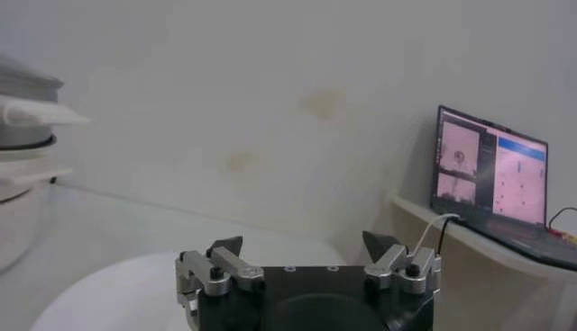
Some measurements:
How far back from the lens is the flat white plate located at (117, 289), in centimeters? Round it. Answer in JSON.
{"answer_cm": 33}
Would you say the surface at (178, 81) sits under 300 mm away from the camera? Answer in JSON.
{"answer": false}
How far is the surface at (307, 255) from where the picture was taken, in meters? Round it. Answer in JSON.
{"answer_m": 0.63}
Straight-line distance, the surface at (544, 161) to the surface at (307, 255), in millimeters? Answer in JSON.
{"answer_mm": 716}
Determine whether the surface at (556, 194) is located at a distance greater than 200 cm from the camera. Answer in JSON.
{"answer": false}
